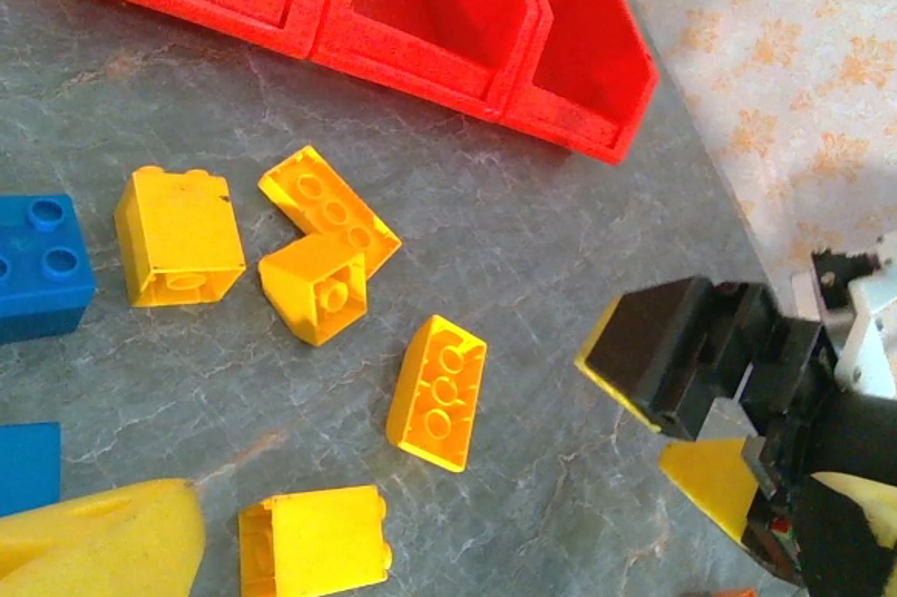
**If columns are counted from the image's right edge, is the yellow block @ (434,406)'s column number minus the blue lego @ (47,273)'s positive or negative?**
negative

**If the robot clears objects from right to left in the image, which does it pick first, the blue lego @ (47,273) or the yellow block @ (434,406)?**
the yellow block

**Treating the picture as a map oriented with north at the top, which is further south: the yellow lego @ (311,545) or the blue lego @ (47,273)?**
the yellow lego

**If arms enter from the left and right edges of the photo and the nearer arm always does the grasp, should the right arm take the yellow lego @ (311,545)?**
no

